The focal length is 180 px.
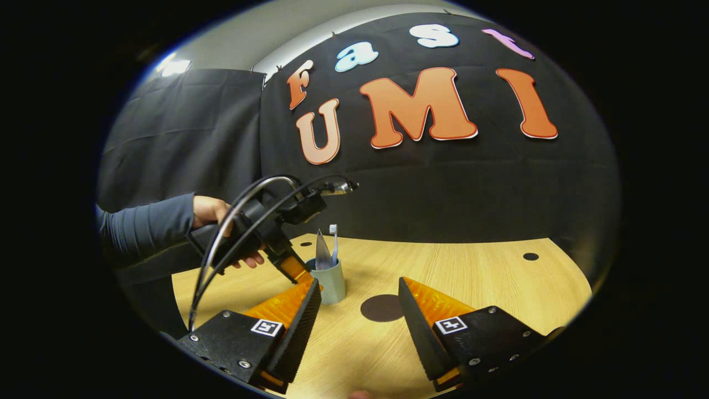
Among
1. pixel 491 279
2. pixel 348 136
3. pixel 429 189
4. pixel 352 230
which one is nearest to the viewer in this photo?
pixel 491 279

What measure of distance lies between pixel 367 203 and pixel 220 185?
74.4 cm

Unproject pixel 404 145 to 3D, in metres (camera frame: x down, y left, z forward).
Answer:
(-0.210, -0.153, 0.513)

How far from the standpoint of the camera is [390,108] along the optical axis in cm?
49.0

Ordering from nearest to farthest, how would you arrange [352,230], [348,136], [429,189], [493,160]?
[493,160] → [429,189] → [348,136] → [352,230]

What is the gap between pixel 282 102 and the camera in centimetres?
77.0

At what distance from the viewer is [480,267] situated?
31.4 cm

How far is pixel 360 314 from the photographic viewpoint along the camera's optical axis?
0.871 feet

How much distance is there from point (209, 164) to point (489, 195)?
117.2cm

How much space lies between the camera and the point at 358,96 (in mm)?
539

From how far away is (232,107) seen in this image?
67.9cm

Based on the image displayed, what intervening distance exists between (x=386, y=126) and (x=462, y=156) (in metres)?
0.262

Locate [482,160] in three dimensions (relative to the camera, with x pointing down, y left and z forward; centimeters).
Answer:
(-14.0, -35.6, 39.0)

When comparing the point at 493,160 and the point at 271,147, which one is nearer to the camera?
the point at 493,160

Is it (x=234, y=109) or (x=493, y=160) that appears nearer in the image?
(x=493, y=160)

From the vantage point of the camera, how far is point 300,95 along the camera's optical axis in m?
0.701

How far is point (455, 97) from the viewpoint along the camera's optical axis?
1.195ft

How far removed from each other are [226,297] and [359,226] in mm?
560

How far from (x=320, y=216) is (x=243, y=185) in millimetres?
450

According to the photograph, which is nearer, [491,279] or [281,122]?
[491,279]

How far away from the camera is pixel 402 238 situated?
2.013 feet

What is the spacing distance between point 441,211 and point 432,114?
0.340 meters

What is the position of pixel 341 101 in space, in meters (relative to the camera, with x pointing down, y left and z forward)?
(-0.459, 0.056, 0.583)
